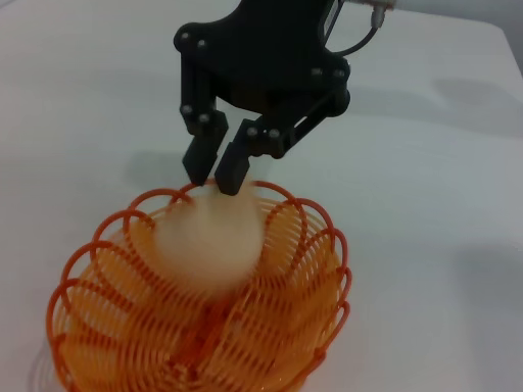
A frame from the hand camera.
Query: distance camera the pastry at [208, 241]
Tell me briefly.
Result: Approximately 312 millimetres.
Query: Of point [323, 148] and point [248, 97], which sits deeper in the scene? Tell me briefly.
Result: Probably point [323, 148].
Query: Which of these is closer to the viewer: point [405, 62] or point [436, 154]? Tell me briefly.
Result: Point [436, 154], by the look of it.
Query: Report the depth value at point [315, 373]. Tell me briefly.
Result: About 332 millimetres from the camera.
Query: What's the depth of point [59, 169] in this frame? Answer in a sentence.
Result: That's 451 millimetres.
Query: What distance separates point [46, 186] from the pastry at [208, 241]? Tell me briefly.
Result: Around 176 millimetres.
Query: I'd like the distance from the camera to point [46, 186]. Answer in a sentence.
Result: It's 434 millimetres away.
